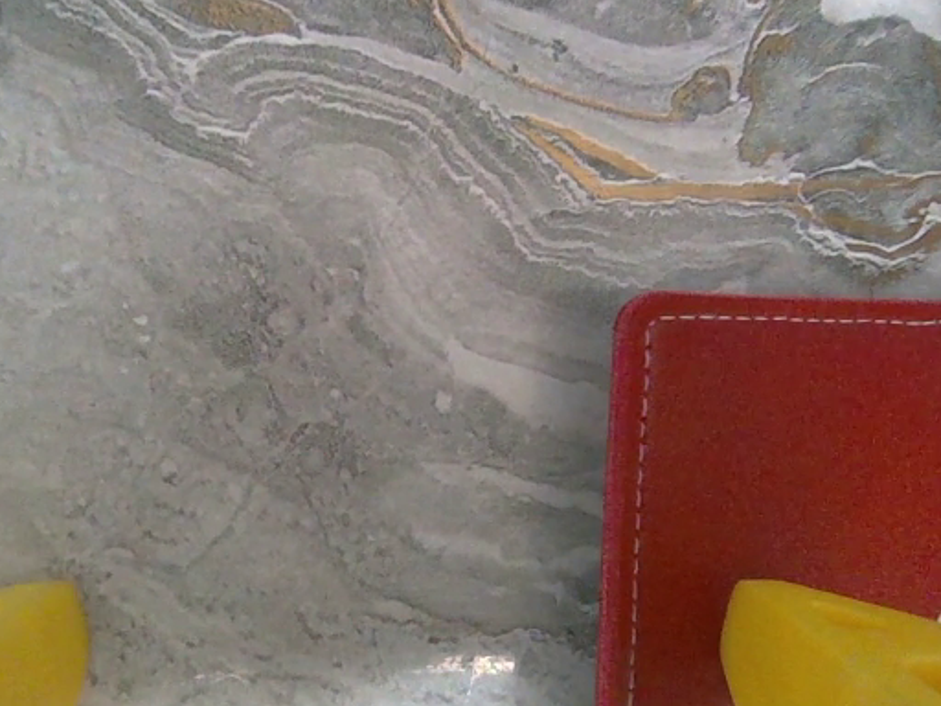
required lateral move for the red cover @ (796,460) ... right
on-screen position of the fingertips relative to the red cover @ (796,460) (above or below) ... below
